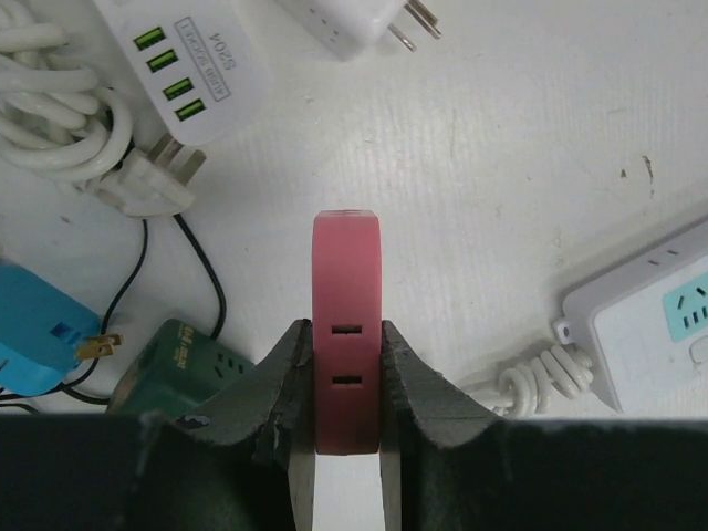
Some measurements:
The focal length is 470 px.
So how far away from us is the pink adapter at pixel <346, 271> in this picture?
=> 11.8 centimetres
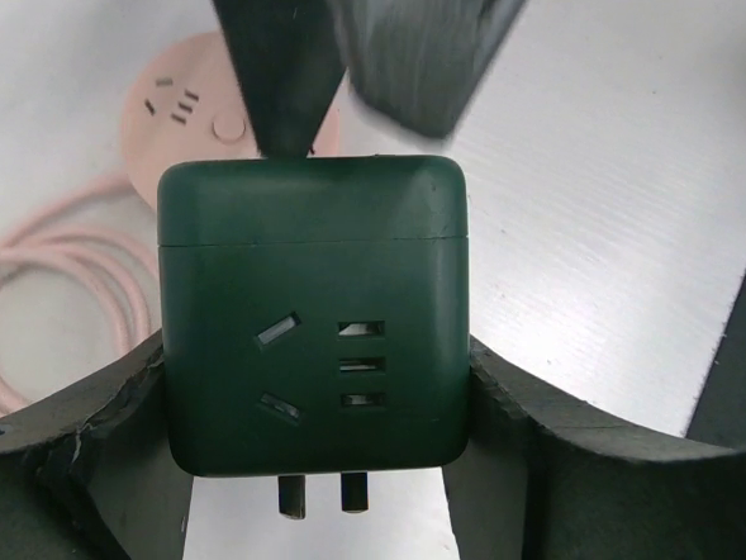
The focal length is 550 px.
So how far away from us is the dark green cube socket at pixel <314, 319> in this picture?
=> 9.8 centimetres
